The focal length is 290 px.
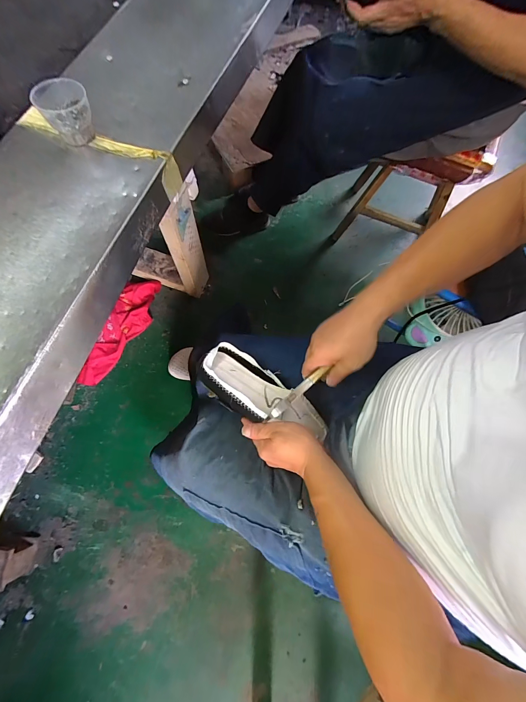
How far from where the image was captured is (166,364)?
41.12 inches

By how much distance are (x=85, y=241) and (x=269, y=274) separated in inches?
33.27

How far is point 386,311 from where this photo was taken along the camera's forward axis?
0.362 metres

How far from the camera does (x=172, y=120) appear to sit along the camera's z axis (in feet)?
1.417

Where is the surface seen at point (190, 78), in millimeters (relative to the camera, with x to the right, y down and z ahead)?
(-115, -432, 467)

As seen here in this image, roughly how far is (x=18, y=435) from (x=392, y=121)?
3.025 ft

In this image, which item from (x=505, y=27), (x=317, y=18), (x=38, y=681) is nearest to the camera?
(x=505, y=27)

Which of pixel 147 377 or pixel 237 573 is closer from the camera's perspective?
pixel 237 573

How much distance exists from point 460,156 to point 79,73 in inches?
34.23

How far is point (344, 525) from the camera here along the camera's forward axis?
1.065 feet

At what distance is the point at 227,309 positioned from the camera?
43.70 inches

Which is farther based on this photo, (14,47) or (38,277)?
(14,47)

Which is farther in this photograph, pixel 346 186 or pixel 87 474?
pixel 346 186

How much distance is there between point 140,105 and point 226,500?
1.966 feet

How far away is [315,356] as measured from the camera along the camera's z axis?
0.397 meters

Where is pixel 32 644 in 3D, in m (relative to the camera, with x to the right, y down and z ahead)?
(-0.619, 0.788, 0.789)

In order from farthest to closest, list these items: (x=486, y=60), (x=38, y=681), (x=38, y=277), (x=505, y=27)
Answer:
(x=38, y=681) > (x=486, y=60) > (x=505, y=27) > (x=38, y=277)

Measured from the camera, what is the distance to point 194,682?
77.7 cm

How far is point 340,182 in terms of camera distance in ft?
4.125

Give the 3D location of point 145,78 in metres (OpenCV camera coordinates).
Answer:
(-0.182, -0.423, 0.455)

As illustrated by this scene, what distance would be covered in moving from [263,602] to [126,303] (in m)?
1.033

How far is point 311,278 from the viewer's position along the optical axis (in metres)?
1.170

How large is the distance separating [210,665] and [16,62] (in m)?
1.416
